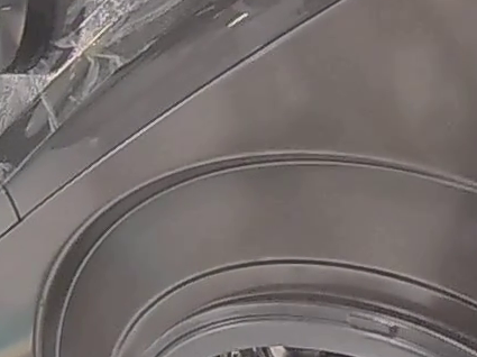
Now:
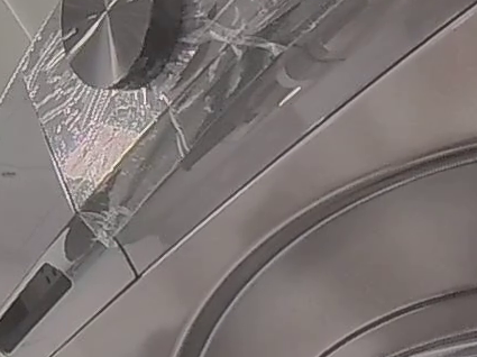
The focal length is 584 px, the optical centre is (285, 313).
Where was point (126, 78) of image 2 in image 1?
[8, 67]
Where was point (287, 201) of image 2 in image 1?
[128, 177]
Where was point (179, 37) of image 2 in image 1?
[49, 40]
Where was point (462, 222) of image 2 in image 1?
[253, 210]
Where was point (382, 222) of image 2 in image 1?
[195, 202]
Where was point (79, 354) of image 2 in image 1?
out of view
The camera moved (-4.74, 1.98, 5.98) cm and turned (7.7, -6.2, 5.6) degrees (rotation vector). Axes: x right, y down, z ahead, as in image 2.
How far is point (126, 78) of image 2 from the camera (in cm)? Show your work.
Same point in image 1: (8, 67)
Lens distortion: too large to triangulate
Depth by eye ≈ 19.6 cm
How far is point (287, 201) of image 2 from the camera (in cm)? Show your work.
Same point in image 1: (128, 177)
Lens distortion: too large to triangulate
Depth by eye ≈ 20.7 cm
